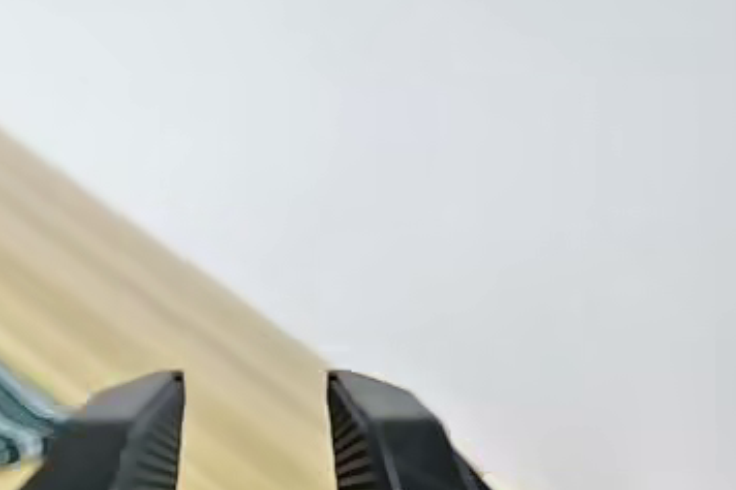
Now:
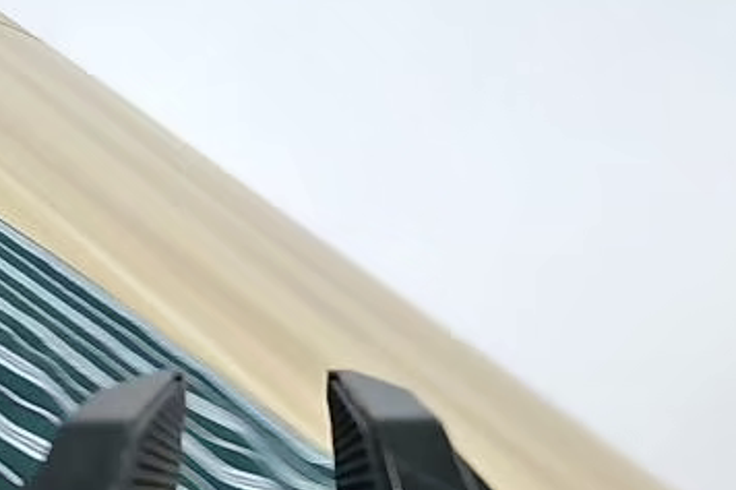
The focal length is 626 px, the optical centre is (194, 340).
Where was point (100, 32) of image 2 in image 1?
out of view
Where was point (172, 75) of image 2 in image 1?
out of view
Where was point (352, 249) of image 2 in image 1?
[106, 181]
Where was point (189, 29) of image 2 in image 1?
out of view
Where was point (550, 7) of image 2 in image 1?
out of view
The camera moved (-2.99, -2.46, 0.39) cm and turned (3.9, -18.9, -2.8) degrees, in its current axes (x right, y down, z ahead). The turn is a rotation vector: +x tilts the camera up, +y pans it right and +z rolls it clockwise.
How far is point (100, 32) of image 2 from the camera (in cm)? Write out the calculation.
Same point in image 1: out of view, so can't triangulate
Depth by eye ≈ 67.6 cm
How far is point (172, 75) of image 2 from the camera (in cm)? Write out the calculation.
Same point in image 1: out of view, so can't triangulate
Depth by eye ≈ 66.3 cm
